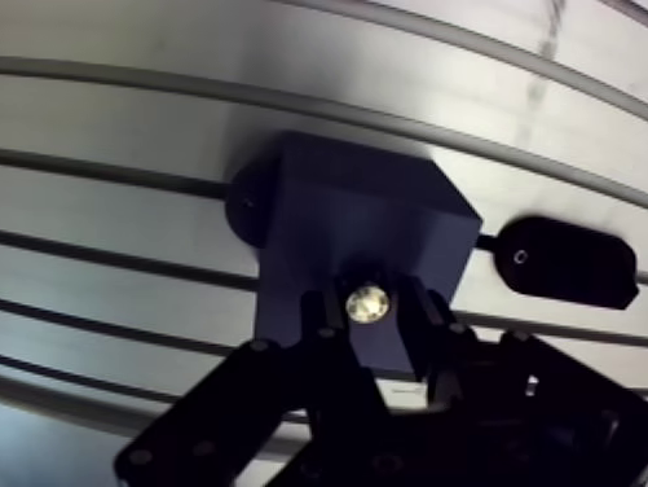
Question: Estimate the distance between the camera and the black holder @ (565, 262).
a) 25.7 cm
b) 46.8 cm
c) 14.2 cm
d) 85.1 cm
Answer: a) 25.7 cm

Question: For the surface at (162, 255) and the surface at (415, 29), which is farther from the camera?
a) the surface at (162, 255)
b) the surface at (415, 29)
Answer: a) the surface at (162, 255)

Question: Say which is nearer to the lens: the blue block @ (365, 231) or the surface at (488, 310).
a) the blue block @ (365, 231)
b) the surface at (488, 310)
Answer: a) the blue block @ (365, 231)

